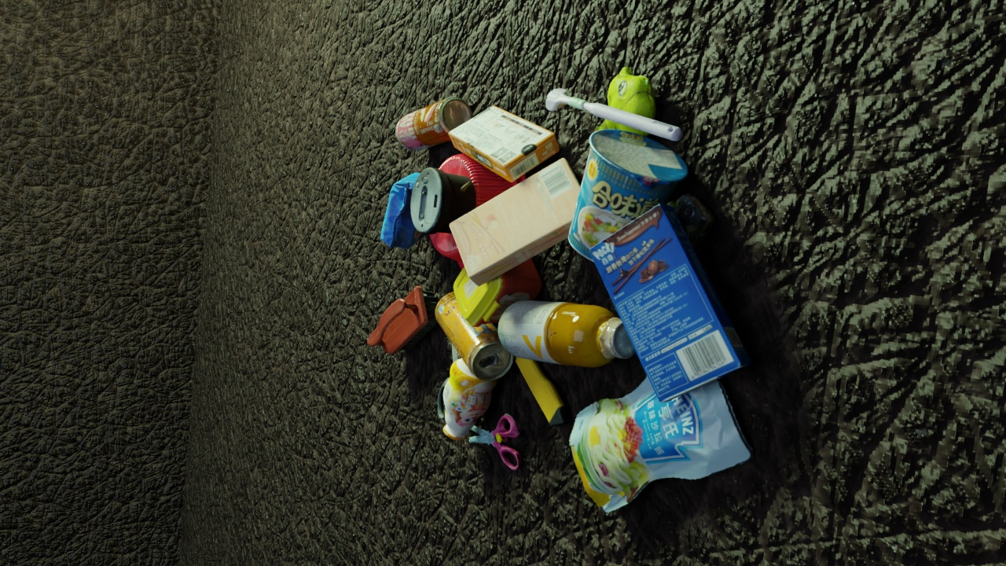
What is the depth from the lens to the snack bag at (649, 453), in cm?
68.8
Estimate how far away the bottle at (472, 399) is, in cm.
94.6
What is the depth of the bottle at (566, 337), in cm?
77.6
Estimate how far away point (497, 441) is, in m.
0.93
